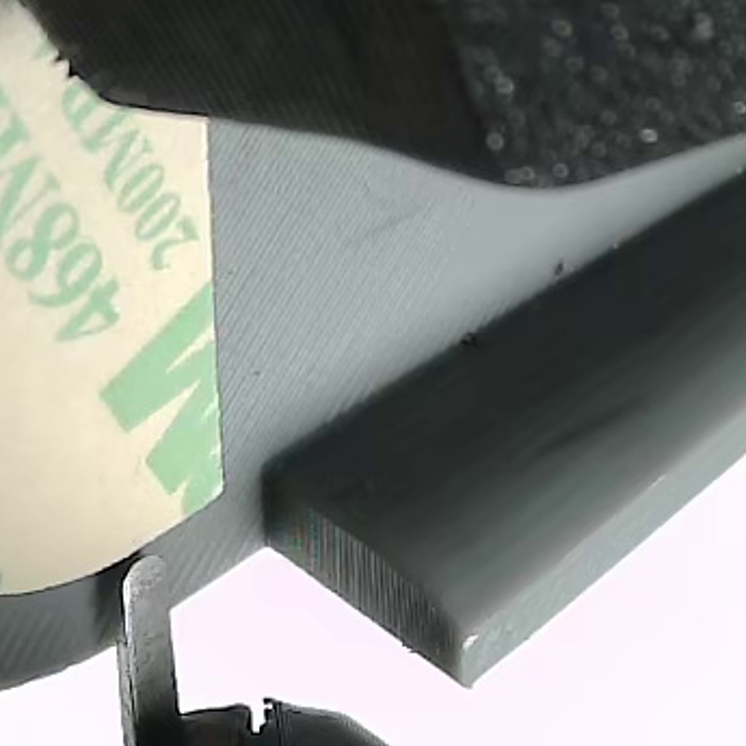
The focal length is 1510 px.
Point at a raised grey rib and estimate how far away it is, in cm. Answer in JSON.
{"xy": [610, 392], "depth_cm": 12.3}
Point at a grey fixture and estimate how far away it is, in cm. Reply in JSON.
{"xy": [331, 264], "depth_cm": 10.7}
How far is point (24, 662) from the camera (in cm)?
10.2
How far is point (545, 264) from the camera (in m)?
0.130
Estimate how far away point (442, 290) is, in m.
0.120
